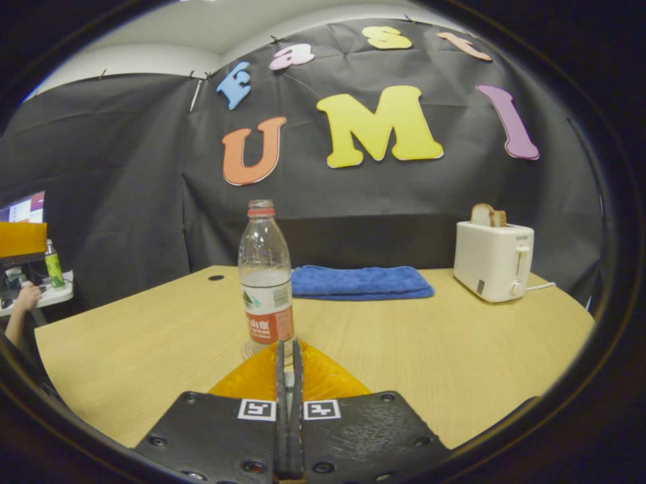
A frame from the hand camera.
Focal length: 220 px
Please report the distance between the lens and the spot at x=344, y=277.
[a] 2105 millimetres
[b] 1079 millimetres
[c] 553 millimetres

[c]

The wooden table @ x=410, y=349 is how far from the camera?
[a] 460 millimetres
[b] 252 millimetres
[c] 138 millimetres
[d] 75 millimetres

[b]

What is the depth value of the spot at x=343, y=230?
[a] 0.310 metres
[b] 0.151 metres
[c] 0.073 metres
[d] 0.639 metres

[d]

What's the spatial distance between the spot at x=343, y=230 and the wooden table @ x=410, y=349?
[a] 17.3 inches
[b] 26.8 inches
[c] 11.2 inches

[a]

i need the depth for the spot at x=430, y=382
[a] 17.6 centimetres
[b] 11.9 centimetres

[a]

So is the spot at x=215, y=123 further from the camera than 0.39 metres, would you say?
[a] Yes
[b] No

[a]

